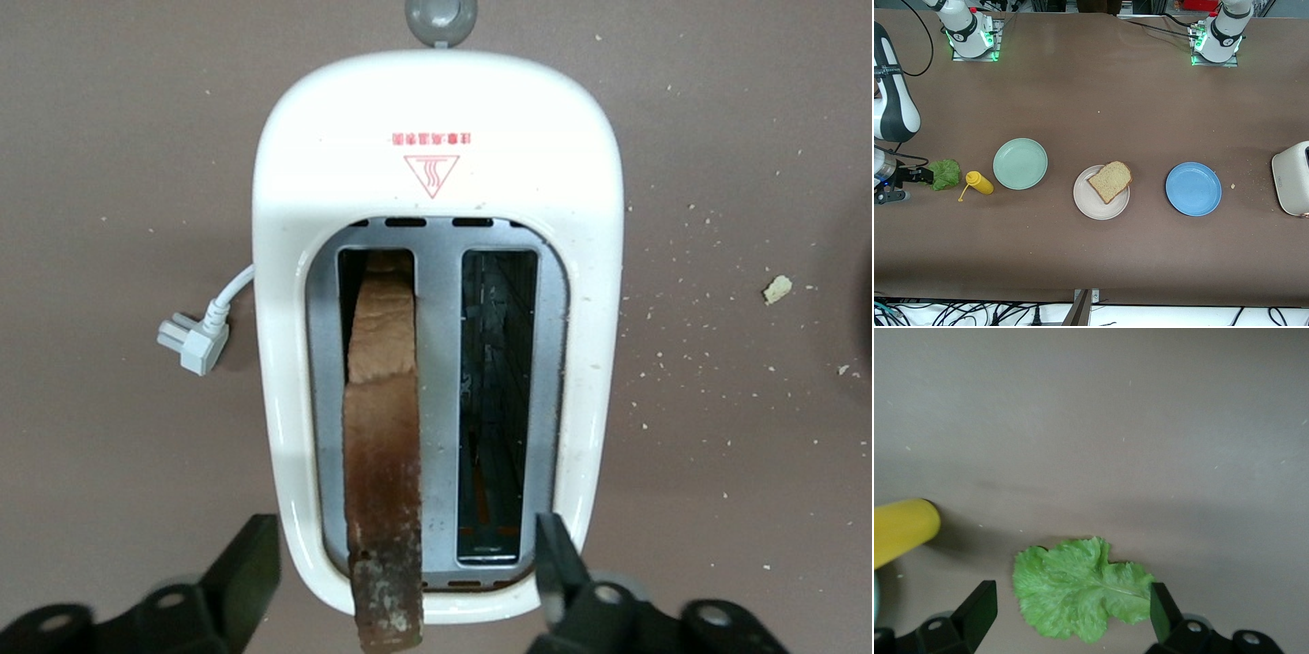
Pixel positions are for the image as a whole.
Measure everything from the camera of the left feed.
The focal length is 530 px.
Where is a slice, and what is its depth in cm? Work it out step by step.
Position in the image: (381, 450)
Endpoints: (343, 454), (419, 454)
Size in pixels = 419 - 343 = 76 px
Physical size ≈ 1.8 cm
Distance from the camera = focal length · physical size / size in pixels = 530 · 1.8 / 76 = 12.6 cm
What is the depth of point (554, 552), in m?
0.13
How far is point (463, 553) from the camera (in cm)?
21.6
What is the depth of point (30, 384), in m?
0.36
